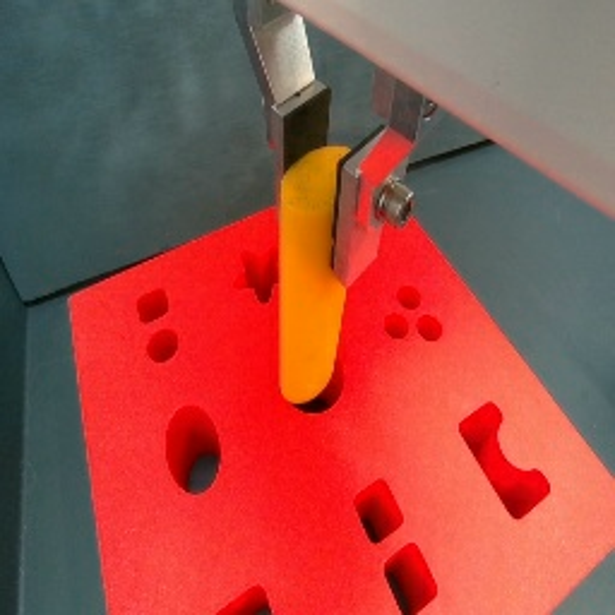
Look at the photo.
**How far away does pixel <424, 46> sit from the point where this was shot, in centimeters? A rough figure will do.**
7

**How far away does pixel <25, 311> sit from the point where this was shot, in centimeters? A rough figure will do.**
29

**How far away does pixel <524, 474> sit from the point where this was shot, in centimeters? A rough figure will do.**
19

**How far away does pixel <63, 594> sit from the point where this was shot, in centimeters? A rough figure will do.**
20

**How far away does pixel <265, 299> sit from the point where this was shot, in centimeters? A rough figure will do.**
28

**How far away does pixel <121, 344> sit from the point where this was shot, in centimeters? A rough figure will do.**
22

